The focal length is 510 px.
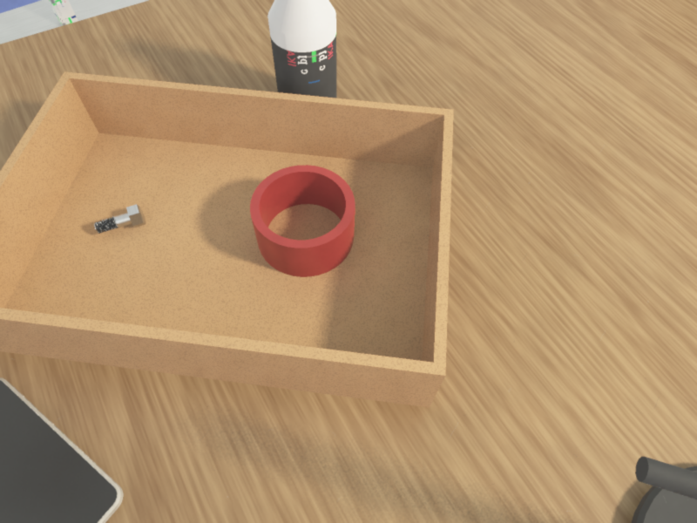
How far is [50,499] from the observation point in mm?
363

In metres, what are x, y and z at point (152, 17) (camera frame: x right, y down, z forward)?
(-0.257, -0.320, 0.675)

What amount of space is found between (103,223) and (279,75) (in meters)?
0.23

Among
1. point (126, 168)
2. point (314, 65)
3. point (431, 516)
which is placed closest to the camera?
point (431, 516)

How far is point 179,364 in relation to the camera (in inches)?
15.68

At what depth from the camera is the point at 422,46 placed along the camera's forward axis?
2.131 ft

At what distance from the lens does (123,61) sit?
0.63 metres

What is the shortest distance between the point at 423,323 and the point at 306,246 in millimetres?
121

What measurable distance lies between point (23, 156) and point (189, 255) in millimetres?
164

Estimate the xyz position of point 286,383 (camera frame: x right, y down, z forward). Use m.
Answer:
(-0.049, 0.095, 0.403)

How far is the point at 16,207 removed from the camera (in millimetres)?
448

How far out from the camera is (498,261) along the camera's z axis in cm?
48.2

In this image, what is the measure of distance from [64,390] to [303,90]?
1.146 ft

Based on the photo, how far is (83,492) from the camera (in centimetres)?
36.5

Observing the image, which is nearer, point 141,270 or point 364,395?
point 364,395

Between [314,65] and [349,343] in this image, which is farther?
[314,65]

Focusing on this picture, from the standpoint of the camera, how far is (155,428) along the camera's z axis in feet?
1.30
